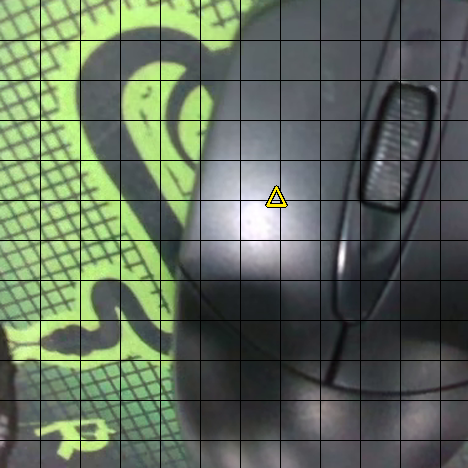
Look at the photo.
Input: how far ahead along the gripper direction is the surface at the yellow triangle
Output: About 0.7 centimeters.
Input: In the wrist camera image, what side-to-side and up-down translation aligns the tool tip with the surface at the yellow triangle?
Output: Left: 0.1 centimeters and up: 2.7 centimeters.
